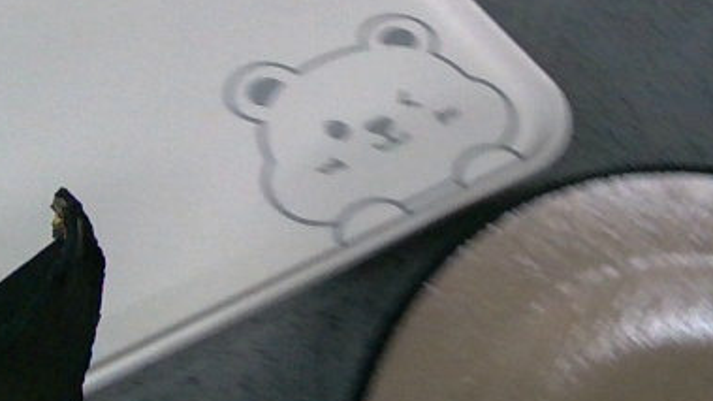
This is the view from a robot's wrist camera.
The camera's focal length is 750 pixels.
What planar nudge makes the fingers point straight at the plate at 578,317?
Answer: 66 mm right / 106 mm down.
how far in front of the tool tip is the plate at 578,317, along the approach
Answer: 88 mm.
